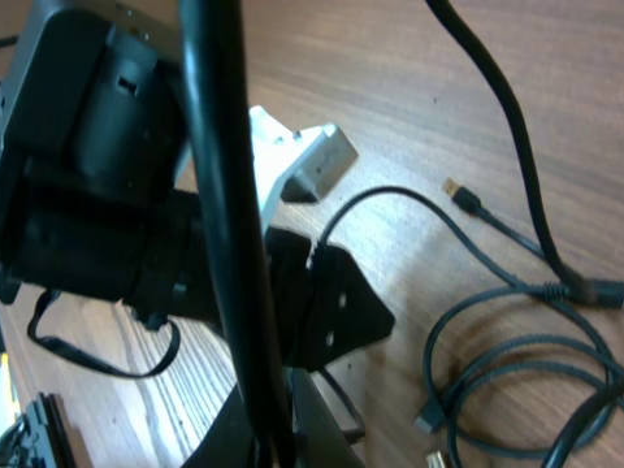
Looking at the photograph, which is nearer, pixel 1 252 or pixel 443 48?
pixel 1 252

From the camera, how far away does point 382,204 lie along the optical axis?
388mm

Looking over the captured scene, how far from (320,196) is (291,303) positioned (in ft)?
0.212

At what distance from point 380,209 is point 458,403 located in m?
0.170

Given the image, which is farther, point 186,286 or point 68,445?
point 68,445

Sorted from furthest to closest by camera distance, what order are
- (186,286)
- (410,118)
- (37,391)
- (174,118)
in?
1. (37,391)
2. (410,118)
3. (186,286)
4. (174,118)

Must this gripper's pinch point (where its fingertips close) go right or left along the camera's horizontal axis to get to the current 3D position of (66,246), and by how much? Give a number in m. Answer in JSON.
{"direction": "left", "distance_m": 0.089}

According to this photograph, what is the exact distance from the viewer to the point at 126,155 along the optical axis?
0.148 m

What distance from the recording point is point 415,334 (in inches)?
12.95

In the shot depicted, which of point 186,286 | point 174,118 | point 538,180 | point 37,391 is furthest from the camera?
point 37,391

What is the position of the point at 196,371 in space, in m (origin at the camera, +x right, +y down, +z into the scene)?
(-0.113, 0.135, 0.406)

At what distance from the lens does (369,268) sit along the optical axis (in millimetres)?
368

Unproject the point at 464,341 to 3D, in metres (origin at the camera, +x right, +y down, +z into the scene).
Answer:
(0.109, 0.077, 0.312)

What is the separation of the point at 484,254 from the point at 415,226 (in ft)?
0.194

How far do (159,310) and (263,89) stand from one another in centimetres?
41.1

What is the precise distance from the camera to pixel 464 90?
15.72 inches

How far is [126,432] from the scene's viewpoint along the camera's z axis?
16.33 inches

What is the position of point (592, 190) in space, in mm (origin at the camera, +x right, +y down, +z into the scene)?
(199, -31, 316)

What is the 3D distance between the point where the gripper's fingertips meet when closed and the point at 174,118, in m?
0.103

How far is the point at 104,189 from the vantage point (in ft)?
0.507

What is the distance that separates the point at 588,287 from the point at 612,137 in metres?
0.120

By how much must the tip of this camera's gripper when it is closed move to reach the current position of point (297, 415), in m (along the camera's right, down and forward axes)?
(0.005, -0.005, -0.025)

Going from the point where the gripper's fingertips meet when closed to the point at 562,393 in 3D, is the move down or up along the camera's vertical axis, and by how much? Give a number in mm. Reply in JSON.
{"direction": "down", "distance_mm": 65}

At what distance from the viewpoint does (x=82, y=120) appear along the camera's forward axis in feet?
0.462

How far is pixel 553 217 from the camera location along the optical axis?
1.050ft

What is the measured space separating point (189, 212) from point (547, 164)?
28.1cm

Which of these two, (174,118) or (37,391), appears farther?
(37,391)
